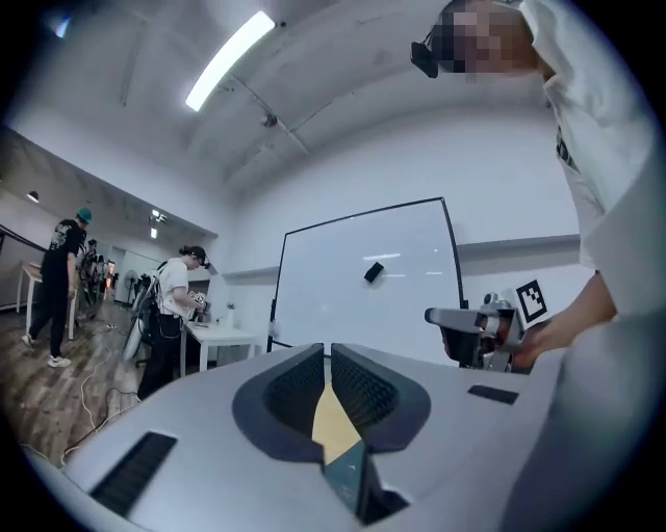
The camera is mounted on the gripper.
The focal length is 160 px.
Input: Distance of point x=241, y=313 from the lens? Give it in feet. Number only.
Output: 6.4
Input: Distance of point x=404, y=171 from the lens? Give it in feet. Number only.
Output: 3.8
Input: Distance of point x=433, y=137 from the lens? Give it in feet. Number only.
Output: 3.5
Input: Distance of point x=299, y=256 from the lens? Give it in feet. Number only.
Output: 4.0
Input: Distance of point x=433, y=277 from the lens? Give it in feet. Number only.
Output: 2.3
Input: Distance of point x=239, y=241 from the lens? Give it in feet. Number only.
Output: 7.4
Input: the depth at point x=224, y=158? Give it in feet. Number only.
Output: 7.1
